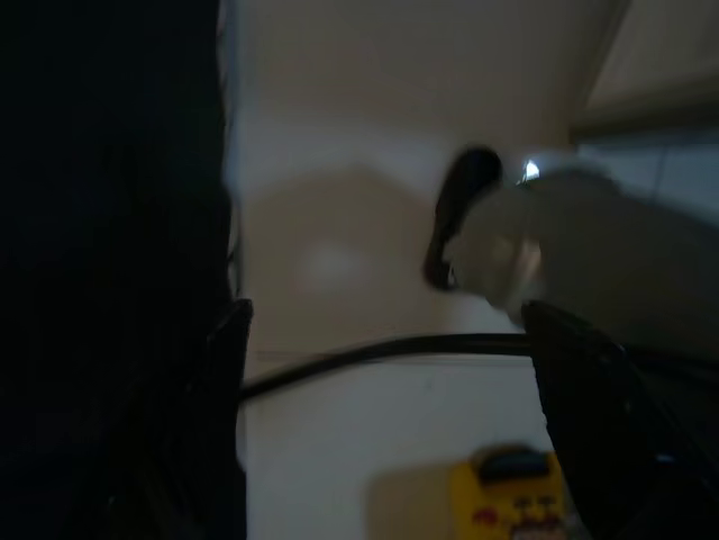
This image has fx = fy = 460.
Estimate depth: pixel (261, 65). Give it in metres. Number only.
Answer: 0.556
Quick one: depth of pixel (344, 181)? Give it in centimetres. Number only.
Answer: 58.6
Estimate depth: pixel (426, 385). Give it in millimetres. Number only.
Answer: 667
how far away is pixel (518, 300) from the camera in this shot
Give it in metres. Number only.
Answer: 0.224
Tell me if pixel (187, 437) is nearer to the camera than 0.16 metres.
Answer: Yes
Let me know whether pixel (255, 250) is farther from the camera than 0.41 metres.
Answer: Yes
